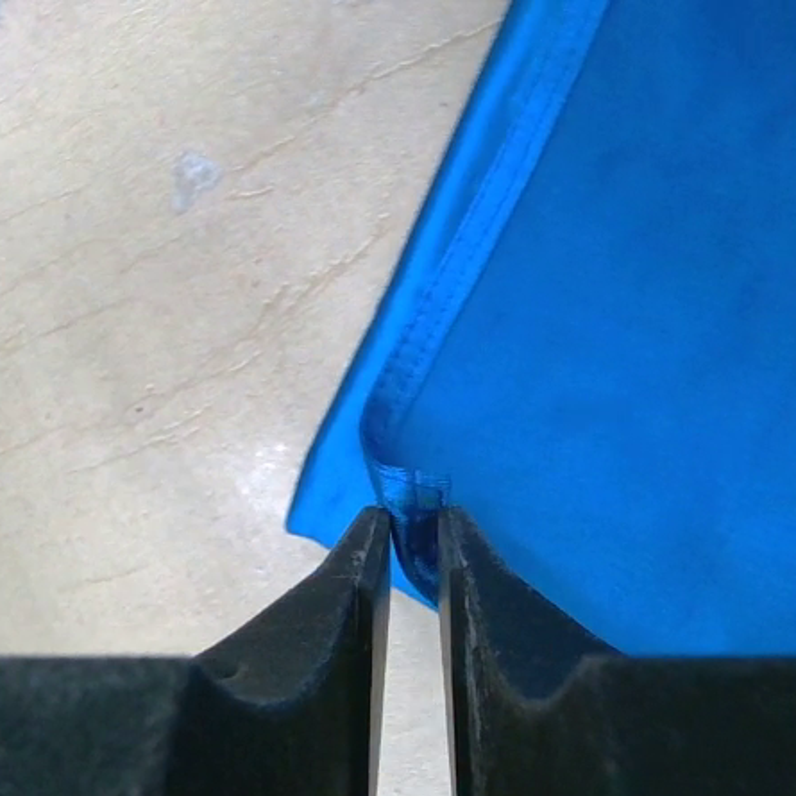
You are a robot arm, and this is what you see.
Query: Need the left-right offset of the cloth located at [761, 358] wrt the fingertips. Use mm.
Result: Right 77 mm.
Query: How far does the hand have to reach forward to get level with the cloth, in mm?
Result: 39 mm.
